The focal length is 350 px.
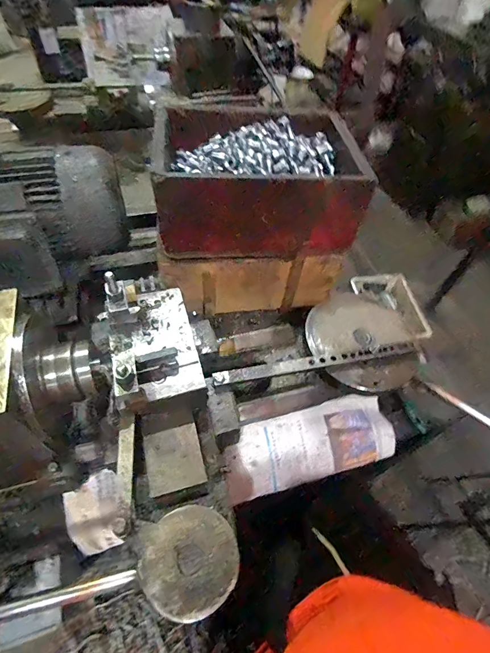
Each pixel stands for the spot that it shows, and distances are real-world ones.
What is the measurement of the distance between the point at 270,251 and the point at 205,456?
0.379 m

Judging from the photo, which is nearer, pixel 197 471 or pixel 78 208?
pixel 197 471

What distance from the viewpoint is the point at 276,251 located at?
2.142 ft

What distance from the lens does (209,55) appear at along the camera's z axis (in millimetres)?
1082

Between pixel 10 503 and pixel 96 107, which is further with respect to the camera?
pixel 96 107

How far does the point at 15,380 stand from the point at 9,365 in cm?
1.6

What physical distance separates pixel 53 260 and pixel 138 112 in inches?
26.11

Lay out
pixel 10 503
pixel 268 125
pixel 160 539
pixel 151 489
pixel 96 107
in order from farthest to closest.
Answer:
pixel 96 107 > pixel 268 125 > pixel 10 503 > pixel 151 489 > pixel 160 539

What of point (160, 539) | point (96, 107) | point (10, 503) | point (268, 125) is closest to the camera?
point (160, 539)

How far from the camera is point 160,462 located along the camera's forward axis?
435 mm

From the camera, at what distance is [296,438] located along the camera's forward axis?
1.956 ft

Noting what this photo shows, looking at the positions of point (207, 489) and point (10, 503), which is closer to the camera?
point (207, 489)

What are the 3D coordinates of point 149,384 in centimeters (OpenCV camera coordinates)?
(-12.2, 7.5, 45.2)

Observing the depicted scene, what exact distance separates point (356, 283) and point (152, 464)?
0.593 meters

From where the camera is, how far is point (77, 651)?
0.969 metres

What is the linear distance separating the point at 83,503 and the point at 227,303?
0.432 meters

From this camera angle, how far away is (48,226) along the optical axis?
0.569 metres

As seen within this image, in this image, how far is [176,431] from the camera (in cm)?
45.8

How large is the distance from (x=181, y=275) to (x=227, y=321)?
16.2 cm

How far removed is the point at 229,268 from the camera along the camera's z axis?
2.203ft

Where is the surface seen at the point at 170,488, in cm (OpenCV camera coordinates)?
(-8.8, 19.2, 41.8)

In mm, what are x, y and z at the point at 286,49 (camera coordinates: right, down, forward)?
(138, -914, 1161)

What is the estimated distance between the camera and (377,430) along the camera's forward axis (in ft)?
2.045
